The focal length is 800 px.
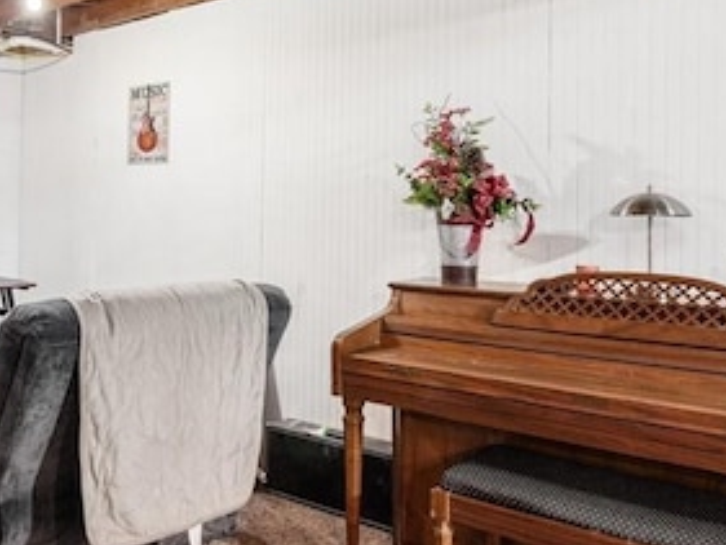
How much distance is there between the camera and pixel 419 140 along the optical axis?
3255 mm

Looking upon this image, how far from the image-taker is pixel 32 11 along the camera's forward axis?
4.03 m

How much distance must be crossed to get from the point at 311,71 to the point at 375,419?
5.01 feet

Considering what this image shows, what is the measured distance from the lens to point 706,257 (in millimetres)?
2786

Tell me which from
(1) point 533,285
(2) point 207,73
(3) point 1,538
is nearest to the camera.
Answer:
(3) point 1,538

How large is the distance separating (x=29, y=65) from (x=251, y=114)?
2.01 metres

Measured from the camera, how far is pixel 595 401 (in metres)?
2.25

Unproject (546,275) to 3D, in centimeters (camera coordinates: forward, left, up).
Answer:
(305, -62, 0)

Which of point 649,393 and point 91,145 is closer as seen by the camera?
point 649,393

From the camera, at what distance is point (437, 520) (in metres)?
2.35

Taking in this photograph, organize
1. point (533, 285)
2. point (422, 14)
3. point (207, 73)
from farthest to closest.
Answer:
point (207, 73)
point (422, 14)
point (533, 285)

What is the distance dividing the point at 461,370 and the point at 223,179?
1.84 metres

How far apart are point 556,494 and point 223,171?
7.37 feet

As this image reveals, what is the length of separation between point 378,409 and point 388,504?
15.7 inches

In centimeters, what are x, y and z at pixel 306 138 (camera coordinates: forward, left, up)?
(355, 27, 60)

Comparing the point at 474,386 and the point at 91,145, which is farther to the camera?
the point at 91,145

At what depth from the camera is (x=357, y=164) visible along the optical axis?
11.2 feet

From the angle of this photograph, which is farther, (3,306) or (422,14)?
(3,306)

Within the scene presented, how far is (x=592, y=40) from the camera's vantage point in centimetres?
289

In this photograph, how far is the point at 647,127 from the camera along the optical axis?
283 centimetres

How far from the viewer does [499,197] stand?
2837 millimetres

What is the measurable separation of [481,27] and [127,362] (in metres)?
1.84

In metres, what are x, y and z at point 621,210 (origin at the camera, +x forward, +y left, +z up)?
(2.65, -0.75, 0.19)
